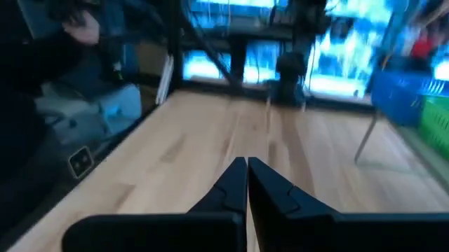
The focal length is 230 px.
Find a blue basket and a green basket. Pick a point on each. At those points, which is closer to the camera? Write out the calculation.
Blue basket: at (401, 88), depth ≈ 34.4 cm
Green basket: at (433, 126), depth ≈ 30.4 cm
Comparison: 30.4 < 34.4
Answer: green basket
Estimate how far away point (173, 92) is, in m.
0.74
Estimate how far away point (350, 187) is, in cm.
42.4
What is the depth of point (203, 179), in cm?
41.5
